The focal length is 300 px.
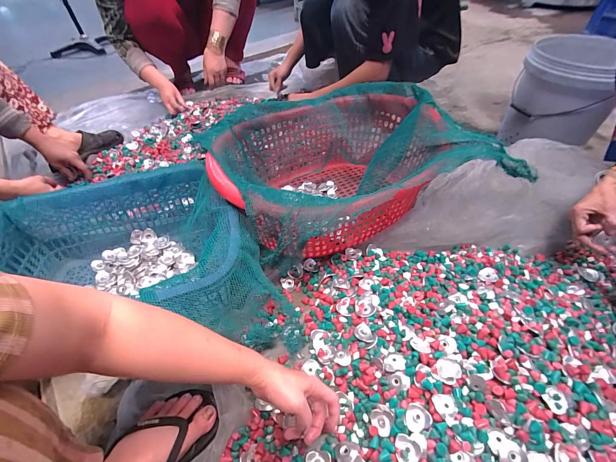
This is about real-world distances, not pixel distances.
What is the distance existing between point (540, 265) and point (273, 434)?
0.62m

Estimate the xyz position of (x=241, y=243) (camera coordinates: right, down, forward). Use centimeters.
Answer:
(-11.3, 2.1, 50.5)

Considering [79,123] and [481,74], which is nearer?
[79,123]

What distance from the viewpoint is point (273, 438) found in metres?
0.45

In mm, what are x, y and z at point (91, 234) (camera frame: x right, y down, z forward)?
(-496, 8, 685)

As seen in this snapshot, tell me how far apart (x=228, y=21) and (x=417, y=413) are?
1.27m

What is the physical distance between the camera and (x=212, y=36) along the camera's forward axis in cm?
103.7

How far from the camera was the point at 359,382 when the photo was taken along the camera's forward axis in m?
0.49

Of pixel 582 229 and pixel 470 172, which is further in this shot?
pixel 470 172

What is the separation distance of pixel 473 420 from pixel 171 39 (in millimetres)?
1420

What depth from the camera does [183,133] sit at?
1.03 m

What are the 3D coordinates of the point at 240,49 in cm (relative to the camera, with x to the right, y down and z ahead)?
(-28.4, -76.8, 126.3)

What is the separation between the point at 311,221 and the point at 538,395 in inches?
16.34

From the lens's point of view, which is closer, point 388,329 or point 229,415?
point 229,415

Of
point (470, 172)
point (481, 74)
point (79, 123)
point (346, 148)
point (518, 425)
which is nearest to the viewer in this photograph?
point (518, 425)

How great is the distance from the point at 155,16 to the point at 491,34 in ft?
7.06

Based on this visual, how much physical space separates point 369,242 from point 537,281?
32.5 centimetres

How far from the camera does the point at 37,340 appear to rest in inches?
10.21

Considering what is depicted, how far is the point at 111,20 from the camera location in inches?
40.20

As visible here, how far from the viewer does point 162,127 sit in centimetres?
106.9

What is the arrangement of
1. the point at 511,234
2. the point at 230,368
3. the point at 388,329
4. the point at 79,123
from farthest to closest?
the point at 79,123, the point at 511,234, the point at 388,329, the point at 230,368

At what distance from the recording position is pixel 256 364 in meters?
0.38

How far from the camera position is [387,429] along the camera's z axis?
445 mm
